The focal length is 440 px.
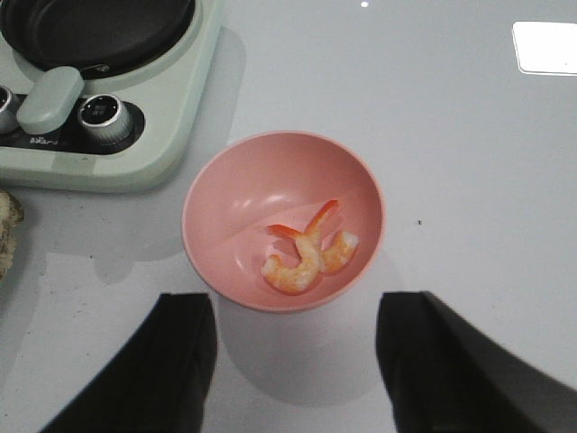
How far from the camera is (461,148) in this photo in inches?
15.12

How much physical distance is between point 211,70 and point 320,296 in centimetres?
26.3

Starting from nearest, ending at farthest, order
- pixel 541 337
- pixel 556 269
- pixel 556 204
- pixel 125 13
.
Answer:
1. pixel 541 337
2. pixel 556 269
3. pixel 556 204
4. pixel 125 13

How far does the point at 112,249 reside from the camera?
0.353 meters

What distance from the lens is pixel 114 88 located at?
0.355 meters

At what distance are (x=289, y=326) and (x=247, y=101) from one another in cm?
21.5

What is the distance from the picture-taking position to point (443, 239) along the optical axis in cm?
34.3

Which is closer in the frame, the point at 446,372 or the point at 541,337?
the point at 446,372

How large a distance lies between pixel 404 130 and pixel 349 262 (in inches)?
5.88

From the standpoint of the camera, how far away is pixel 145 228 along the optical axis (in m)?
0.361

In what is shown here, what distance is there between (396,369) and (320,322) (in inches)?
9.11

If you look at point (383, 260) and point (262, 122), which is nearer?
point (383, 260)

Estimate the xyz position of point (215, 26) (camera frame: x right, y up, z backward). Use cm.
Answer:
(-6.4, 16.1, -40.2)

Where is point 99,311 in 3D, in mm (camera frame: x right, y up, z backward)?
(-137, -78, -328)

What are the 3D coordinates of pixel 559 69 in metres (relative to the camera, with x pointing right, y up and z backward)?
(0.258, 0.129, -0.422)

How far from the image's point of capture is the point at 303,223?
0.344 meters

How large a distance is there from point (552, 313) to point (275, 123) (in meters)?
0.265

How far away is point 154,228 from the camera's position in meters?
0.361

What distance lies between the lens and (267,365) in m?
0.306

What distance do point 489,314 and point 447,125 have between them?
0.169 meters

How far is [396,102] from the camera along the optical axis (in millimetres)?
413

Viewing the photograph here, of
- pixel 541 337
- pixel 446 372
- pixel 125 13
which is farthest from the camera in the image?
pixel 125 13
